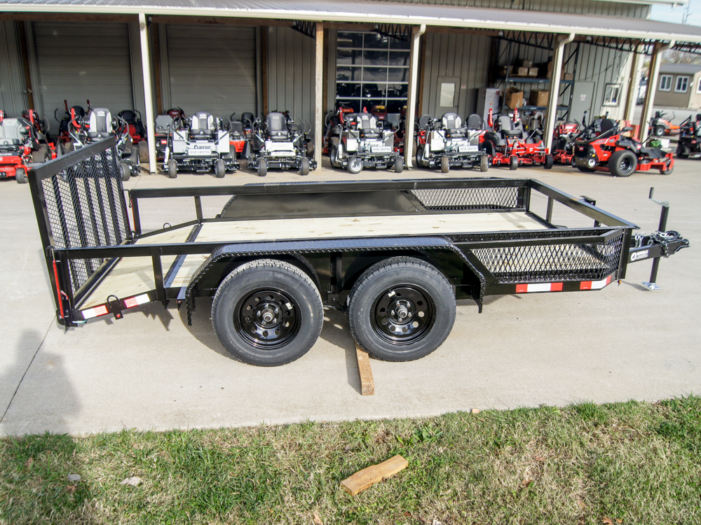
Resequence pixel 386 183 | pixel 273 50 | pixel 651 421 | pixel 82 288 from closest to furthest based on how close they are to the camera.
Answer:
pixel 651 421, pixel 82 288, pixel 386 183, pixel 273 50

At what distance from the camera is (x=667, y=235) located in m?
4.78

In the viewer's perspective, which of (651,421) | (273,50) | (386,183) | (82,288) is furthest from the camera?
(273,50)

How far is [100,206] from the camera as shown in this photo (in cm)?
454

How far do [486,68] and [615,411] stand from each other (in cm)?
1743

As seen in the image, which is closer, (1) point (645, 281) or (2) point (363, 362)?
(2) point (363, 362)

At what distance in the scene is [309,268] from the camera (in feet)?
12.5

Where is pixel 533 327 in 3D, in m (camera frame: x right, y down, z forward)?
(1.51, 0.54, 4.64)

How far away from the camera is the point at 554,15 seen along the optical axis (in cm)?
1717

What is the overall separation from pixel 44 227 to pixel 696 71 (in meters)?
47.9

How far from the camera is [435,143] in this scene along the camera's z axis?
13461 millimetres

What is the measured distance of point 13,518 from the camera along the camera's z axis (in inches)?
102

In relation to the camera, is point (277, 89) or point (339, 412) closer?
point (339, 412)

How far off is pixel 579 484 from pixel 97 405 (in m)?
2.81

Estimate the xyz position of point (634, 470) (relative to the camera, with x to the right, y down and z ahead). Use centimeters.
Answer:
(148, 108, 292)

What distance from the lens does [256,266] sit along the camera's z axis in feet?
11.8

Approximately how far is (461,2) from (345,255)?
55.8ft

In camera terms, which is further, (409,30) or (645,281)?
(409,30)

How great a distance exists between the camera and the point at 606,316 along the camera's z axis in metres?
4.90

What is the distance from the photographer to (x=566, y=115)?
63.9 ft

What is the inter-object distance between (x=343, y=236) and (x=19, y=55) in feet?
53.2

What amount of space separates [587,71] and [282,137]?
41.7 feet

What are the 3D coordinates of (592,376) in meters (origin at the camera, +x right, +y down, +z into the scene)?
(1.67, 0.79, 3.87)
